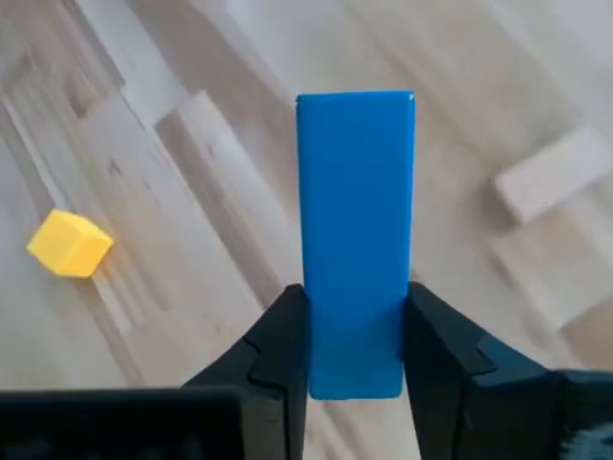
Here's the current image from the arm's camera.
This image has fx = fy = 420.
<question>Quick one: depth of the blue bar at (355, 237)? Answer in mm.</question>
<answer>90 millimetres</answer>
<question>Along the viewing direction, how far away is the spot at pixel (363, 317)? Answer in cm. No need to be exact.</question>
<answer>9 centimetres</answer>
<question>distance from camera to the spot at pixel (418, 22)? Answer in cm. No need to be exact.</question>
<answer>27 centimetres</answer>
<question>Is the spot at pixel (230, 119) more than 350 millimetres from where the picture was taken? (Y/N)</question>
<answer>N</answer>
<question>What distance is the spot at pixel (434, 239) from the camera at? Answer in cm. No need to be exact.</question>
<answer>24 centimetres</answer>
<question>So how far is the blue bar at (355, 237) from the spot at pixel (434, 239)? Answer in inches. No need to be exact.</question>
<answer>7 inches</answer>
